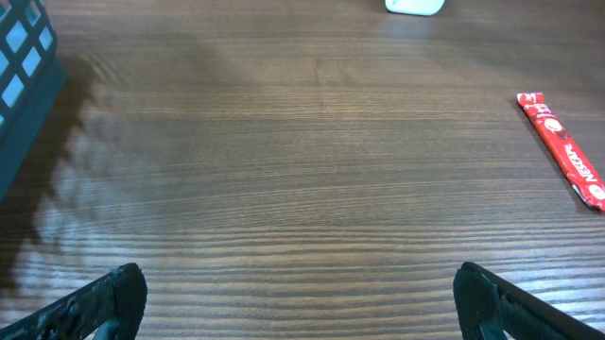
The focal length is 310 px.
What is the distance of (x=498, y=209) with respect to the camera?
0.915 ft

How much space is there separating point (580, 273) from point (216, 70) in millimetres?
396

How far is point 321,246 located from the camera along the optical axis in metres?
0.243

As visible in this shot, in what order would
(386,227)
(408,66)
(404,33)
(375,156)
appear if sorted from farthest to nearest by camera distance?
1. (404,33)
2. (408,66)
3. (375,156)
4. (386,227)

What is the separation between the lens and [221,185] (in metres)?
0.265

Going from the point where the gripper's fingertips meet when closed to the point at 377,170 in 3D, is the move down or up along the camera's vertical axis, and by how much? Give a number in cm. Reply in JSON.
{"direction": "up", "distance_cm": 3.4}

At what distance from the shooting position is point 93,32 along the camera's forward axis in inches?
14.44

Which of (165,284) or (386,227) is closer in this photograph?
(165,284)

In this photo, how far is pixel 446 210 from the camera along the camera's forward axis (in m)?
0.273

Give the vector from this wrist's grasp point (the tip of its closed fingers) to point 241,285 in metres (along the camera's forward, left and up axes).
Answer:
(0.125, 0.044, -0.049)

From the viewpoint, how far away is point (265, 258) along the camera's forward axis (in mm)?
233

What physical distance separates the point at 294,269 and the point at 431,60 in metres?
0.327

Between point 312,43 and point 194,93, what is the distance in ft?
0.551

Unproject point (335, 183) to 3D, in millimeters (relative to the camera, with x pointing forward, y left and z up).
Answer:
(277, -28, -12)

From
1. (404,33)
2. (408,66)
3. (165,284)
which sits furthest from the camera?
(404,33)

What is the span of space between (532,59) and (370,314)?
434 millimetres

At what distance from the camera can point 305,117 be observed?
1.050 feet

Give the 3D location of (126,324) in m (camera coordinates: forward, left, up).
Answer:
(0.085, 0.050, -0.043)

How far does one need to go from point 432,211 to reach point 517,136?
0.157 m

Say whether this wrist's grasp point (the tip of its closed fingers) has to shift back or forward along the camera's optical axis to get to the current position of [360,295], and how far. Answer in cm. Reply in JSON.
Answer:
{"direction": "forward", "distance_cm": 12.9}

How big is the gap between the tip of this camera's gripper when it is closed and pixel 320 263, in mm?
145

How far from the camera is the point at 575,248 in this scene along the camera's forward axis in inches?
10.36

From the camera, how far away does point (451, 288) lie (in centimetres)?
23.3

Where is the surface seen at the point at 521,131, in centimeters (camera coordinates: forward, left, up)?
(34.0, -24.4, 4.4)

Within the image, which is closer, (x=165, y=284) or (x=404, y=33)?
(x=165, y=284)

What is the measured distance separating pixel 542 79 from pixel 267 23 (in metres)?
0.374

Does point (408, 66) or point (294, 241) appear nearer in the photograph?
point (294, 241)
